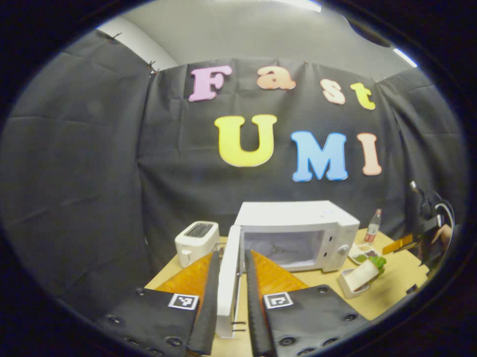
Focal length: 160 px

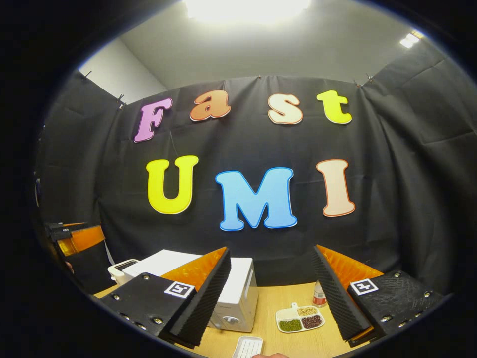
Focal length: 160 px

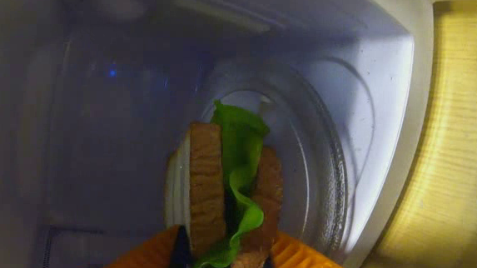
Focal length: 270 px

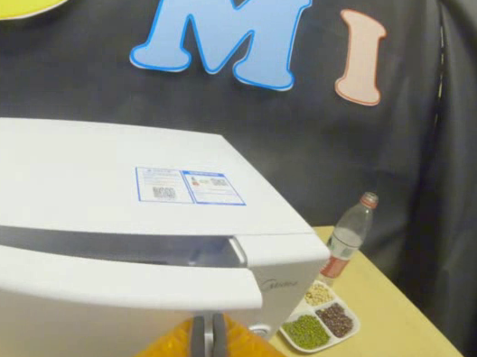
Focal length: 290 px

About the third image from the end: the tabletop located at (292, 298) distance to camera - 44.3cm
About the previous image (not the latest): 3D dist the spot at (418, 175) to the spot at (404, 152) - 3.7cm
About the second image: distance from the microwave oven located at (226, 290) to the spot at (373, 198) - 78.3cm
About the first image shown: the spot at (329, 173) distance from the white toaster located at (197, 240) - 79.9cm
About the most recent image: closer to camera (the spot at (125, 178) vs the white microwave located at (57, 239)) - the white microwave located at (57, 239)
